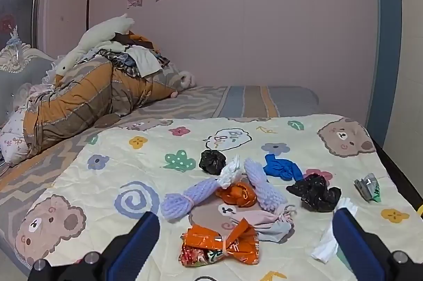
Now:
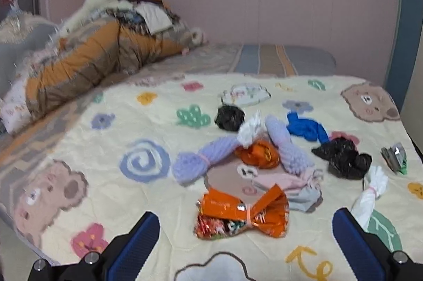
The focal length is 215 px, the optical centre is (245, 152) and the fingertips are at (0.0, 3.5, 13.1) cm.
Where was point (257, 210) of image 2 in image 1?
[230, 241]
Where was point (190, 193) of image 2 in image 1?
[176, 228]
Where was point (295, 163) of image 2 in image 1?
[269, 201]
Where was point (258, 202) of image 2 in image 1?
[231, 234]
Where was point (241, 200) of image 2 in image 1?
[219, 233]
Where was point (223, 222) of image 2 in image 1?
[203, 251]
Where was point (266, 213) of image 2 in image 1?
[239, 243]
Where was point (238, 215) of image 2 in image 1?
[215, 244]
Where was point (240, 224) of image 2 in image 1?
[217, 253]
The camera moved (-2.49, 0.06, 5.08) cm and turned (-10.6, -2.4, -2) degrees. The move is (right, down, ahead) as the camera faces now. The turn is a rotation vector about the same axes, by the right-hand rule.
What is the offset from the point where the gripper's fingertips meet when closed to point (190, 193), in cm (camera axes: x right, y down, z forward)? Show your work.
In image 1: (176, 228)
Lens distortion: too large to triangulate
Depth by eye ≈ 32.9 cm
Right of the camera ≈ -8.7 cm
Down from the camera ≈ 6.5 cm
From the fingertips = (right, down, depth) - fingertips = (-8.7, 6.5, 32.9) - (0.0, 3.5, 13.1) = (-8.7, 3.0, 19.8) cm
Is that point where the fingertips would close? no
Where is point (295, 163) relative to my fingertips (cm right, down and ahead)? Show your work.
In image 1: (269, 201)
Lens distortion: small
Corrected for the turn = (269, 201) rotated by (10.6, 2.4, 2) degrees = (276, 161)
Parallax in x = 276 - 295 = -19 px
Pixels from centre = 276 - 245 = 31 px
Depth = (focal length × move right - pixels from centre × move ahead) / parallax = (215 × (-2.49) - 31 × 5.08) / (-19) = (-535.35 - 157.48) / (-19) = -692.83 / (-19) = 36.5 cm
Right of the camera ≈ 8.8 cm
Down from the camera ≈ 1.9 cm
From the fingertips = (right, down, depth) - fingertips = (8.8, 1.9, 36.5) - (0.0, 3.5, 13.1) = (8.8, -1.6, 23.4) cm
Is that point where the fingertips would close? no
